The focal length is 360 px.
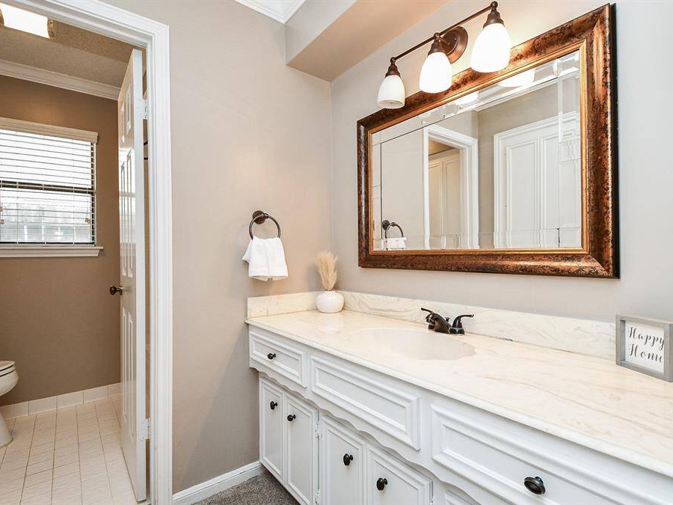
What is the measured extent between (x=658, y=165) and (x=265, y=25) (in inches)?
72.3

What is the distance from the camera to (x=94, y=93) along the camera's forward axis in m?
2.81

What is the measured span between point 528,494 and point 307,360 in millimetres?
824

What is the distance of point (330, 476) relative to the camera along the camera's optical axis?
1354mm

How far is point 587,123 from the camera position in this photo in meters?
1.12

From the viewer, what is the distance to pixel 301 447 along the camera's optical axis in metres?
1.51

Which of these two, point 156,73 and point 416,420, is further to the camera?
point 156,73

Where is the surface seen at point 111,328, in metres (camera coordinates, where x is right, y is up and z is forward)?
(-1.77, -0.59, 2.88)

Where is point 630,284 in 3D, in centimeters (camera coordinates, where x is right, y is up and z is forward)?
(85, -9, 105)

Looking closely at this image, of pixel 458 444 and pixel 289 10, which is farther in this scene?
pixel 289 10

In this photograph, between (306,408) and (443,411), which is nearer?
(443,411)

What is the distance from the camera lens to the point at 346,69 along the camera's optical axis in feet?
6.73

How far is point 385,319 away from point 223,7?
172 centimetres

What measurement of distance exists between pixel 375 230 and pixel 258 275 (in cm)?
65

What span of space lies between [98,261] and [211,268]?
5.36 ft

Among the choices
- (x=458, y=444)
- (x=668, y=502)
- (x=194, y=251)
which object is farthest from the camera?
(x=194, y=251)

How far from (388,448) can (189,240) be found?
1200mm

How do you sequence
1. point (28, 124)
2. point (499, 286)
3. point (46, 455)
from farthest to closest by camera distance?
1. point (28, 124)
2. point (46, 455)
3. point (499, 286)

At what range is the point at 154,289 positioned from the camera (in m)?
1.61

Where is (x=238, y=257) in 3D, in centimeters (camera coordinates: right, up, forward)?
(-49, -3, 183)

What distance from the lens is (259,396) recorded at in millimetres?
1863

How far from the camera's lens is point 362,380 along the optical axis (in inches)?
44.2

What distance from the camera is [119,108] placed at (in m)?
2.17
